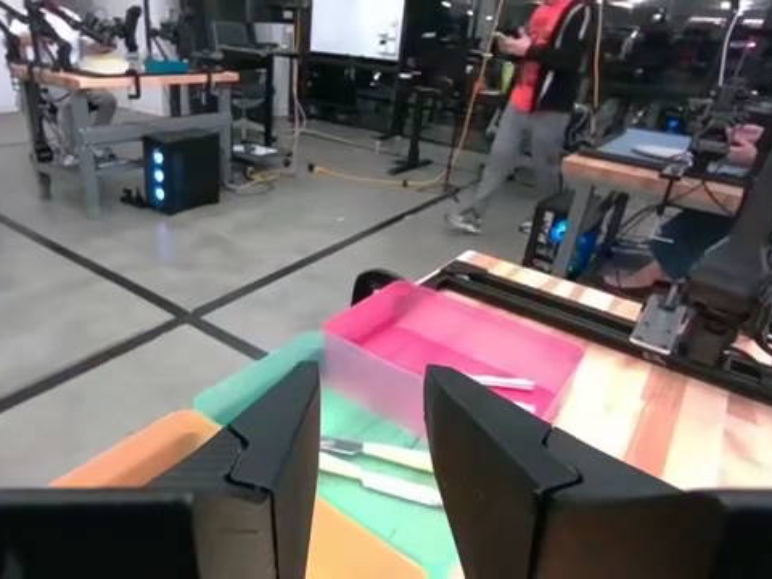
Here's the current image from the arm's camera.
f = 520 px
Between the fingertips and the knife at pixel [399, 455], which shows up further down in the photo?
The knife at pixel [399, 455] is further down in the photo.

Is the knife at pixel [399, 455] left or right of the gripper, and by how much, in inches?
About 2.4 inches right, I think.

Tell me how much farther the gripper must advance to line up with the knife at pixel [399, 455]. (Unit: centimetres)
Around 31.8 centimetres to go.

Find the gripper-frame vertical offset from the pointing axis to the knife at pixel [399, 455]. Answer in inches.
You'd move 10.2 inches down.

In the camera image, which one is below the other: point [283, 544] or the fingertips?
In the camera image, point [283, 544] is below the fingertips.

